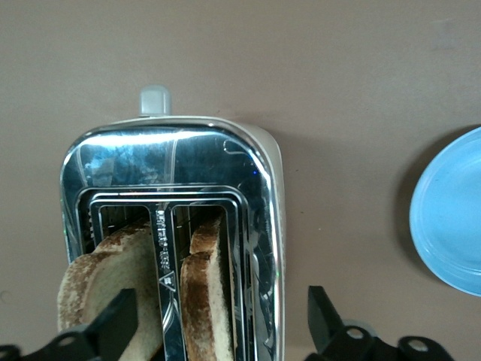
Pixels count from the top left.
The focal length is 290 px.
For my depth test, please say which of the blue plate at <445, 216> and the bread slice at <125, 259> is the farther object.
blue plate
